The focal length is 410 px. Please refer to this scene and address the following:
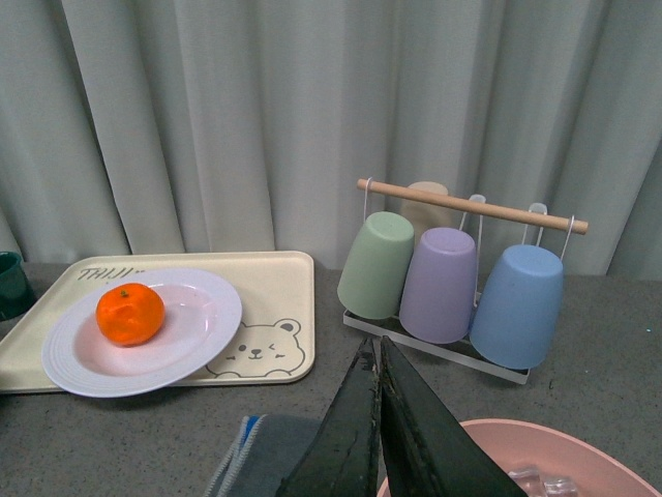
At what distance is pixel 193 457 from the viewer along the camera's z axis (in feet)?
1.236

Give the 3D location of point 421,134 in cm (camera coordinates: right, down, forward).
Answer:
(12.5, -16.6, 57.1)

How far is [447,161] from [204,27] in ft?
1.138

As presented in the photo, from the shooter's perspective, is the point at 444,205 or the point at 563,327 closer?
the point at 444,205

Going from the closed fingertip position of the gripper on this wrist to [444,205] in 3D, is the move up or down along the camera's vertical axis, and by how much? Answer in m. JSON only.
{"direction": "up", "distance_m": 0.078}

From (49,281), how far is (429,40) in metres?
0.649

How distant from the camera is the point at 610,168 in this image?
0.565 metres

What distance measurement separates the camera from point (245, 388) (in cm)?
44.7

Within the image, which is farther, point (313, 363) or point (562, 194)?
point (562, 194)

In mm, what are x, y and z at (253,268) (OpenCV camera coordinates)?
(-122, 24, 649)

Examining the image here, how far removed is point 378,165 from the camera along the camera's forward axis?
0.587 metres

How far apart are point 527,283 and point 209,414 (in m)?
0.332

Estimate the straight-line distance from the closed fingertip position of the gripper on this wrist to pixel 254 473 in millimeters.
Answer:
307

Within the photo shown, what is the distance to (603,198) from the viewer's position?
587 millimetres

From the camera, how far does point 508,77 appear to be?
21.66 inches

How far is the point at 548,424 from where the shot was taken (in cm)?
40.8

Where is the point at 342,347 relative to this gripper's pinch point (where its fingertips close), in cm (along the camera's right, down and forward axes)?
(0.6, 9.2, 40.2)

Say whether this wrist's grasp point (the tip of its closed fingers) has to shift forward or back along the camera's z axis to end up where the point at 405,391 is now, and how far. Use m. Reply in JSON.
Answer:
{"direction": "back", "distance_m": 0.022}

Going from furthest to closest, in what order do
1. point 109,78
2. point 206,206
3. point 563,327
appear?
point 206,206 > point 563,327 > point 109,78

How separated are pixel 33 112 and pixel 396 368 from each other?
0.629 m

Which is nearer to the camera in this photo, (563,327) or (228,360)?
(228,360)

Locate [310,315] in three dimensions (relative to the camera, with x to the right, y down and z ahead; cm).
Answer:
(-2.8, 8.2, 54.8)

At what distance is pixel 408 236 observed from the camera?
42.4cm

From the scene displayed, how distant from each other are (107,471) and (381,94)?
51.1 cm

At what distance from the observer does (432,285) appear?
0.404 metres

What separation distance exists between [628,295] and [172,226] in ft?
2.273

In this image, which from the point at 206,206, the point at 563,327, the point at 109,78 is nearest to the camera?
the point at 109,78
